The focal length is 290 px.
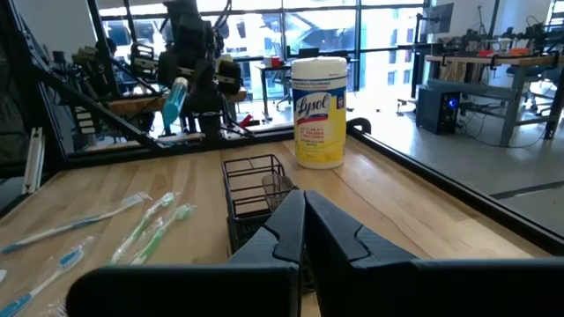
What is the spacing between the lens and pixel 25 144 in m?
0.650

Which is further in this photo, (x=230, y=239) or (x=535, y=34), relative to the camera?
(x=535, y=34)

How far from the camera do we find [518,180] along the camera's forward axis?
2.139 metres

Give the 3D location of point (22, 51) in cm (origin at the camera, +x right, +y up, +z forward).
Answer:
(-52.0, 21.0, 57.3)

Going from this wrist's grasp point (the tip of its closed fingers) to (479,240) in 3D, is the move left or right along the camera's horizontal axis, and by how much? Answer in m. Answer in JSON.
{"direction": "right", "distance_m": 0.244}

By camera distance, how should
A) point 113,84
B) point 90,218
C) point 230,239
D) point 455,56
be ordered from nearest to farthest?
point 230,239, point 90,218, point 113,84, point 455,56

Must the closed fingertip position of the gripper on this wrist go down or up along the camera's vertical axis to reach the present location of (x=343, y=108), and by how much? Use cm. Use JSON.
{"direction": "up", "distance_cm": 10.9}

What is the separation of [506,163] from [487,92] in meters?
0.868

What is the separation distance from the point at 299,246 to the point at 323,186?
0.464 meters

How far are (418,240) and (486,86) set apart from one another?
330.9cm

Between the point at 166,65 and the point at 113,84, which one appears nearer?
the point at 166,65

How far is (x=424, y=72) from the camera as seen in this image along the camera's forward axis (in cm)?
381.8

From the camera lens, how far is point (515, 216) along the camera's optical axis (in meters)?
0.373

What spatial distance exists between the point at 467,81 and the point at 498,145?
37.32 inches

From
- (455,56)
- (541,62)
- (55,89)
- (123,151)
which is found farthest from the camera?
(455,56)

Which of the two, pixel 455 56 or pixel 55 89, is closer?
pixel 55 89

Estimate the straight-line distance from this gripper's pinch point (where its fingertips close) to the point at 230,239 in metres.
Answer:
0.309

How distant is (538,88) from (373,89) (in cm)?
215.7

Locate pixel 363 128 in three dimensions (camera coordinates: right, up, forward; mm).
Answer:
(226, 75, 781)

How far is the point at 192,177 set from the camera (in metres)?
0.585

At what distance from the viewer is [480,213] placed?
16.19 inches

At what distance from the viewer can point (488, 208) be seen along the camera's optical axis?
1.324ft

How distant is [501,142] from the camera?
274.0 centimetres

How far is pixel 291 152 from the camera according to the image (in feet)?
2.225

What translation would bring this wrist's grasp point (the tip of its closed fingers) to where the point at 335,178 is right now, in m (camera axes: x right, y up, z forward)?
(0.093, -0.024, 0.435)

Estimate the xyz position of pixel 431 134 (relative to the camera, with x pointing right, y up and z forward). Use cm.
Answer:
(168.0, 23.8, 317.9)

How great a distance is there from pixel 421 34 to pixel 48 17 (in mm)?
4392
